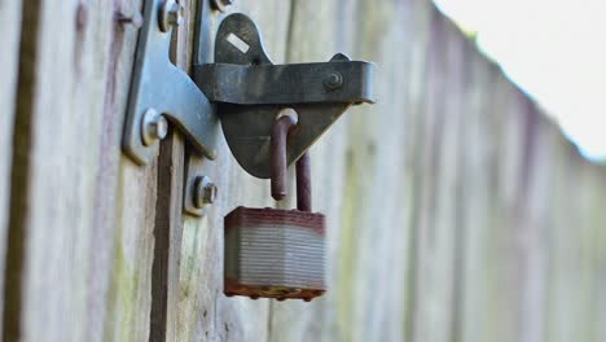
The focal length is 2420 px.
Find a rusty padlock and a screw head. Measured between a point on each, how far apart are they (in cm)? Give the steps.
Rusty padlock: at (277, 235), depth ~ 90.0 cm
Screw head: at (153, 127), depth ~ 87.6 cm
Difference across the image ~ 6.0 cm
Depth difference = 90.0 - 87.6 = 2.4 cm
Straight-line distance = sqrt(difference across the image**2 + depth difference**2) = sqrt(6.0**2 + 2.4**2) = 6.5 cm
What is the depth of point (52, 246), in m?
0.77
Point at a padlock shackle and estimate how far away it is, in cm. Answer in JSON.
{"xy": [280, 153], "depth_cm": 92.7}
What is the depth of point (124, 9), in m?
0.85
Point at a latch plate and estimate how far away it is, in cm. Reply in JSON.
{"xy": [275, 92], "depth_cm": 94.5}
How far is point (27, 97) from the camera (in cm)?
75.3
